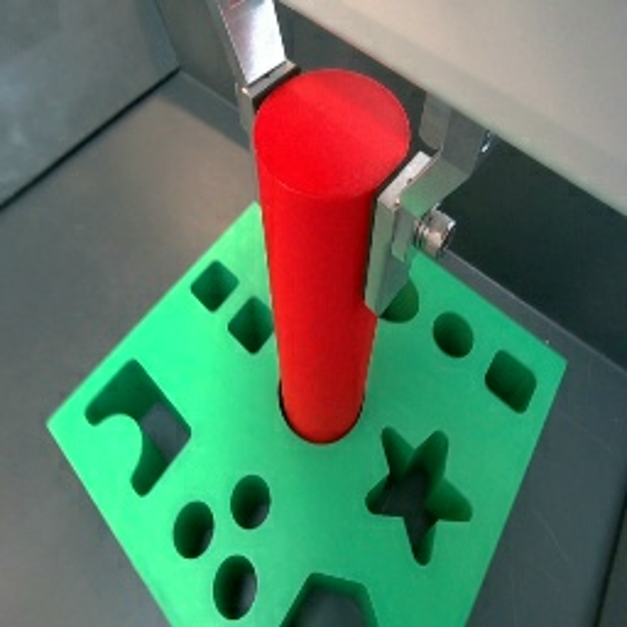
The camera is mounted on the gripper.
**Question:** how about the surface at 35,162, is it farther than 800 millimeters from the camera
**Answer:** no

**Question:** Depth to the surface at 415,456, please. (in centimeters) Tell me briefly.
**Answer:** From the viewpoint of this photo, the surface at 415,456 is 23.0 centimeters away.

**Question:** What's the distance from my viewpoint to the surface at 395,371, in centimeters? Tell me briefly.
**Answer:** The surface at 395,371 lies at roughly 24.0 centimeters from the camera.

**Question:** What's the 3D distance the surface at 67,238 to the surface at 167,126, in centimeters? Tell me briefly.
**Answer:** From the surface at 67,238 to the surface at 167,126 it is 14.3 centimeters.

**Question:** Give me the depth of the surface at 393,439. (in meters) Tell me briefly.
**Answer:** From the viewpoint of this photo, the surface at 393,439 is 0.230 meters away.

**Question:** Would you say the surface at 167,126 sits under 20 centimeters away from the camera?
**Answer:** no

